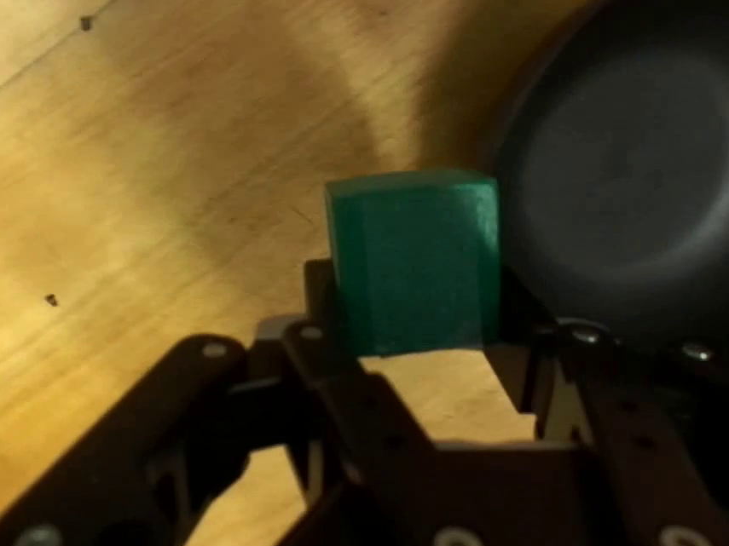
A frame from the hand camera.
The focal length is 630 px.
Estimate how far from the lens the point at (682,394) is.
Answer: It's about 12.1 cm away.
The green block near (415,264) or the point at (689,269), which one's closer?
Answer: The green block near (415,264) is nearer.
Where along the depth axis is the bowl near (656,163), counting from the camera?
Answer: 24.6 cm, roughly.
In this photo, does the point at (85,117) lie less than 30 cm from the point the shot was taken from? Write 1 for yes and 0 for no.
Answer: 1
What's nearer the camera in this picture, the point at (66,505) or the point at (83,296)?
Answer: The point at (66,505) is closer.
